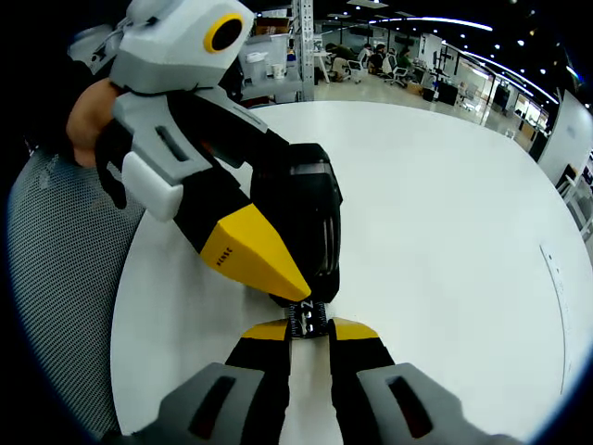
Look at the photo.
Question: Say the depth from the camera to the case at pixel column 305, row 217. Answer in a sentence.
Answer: The camera's distance to the case at pixel column 305, row 217 comes out to 85 mm.

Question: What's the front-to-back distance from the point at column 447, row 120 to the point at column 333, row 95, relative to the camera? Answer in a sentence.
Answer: The additional distance from the camera to the point at column 333, row 95, beyond the point at column 447, row 120, is 2214 mm.

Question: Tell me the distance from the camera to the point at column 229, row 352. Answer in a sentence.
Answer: From the lens, the point at column 229, row 352 is about 111 mm away.

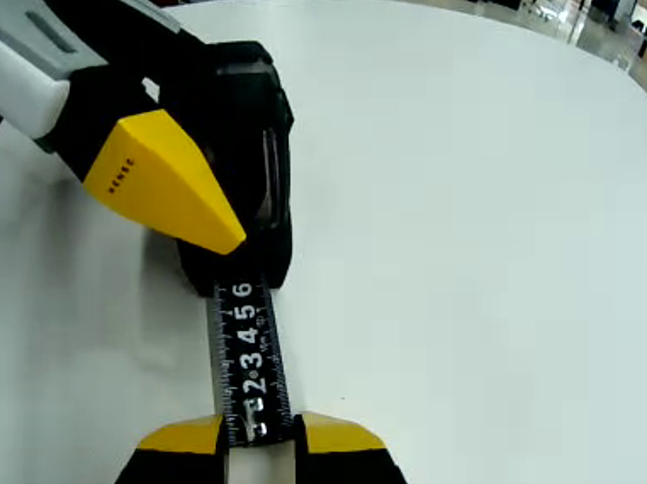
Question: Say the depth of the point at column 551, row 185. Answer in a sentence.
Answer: The camera's distance to the point at column 551, row 185 comes out to 233 mm.

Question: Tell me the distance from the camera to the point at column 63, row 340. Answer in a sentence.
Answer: From the lens, the point at column 63, row 340 is about 125 mm away.

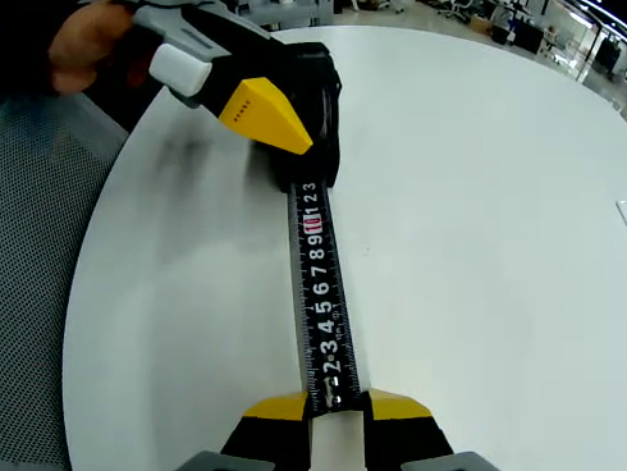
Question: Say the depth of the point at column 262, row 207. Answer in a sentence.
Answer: The camera's distance to the point at column 262, row 207 comes out to 179 mm.

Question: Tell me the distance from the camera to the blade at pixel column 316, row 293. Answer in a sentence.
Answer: From the lens, the blade at pixel column 316, row 293 is about 133 mm away.

